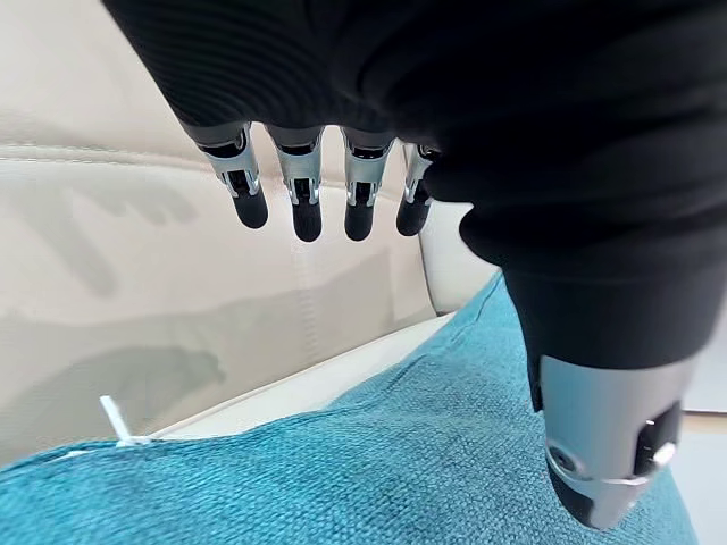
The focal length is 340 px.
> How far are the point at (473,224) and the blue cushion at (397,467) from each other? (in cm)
8.5 cm
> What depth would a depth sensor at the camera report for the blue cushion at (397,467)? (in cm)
10.9 cm
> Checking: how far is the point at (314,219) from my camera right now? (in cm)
18.2 cm
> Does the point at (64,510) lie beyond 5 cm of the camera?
yep
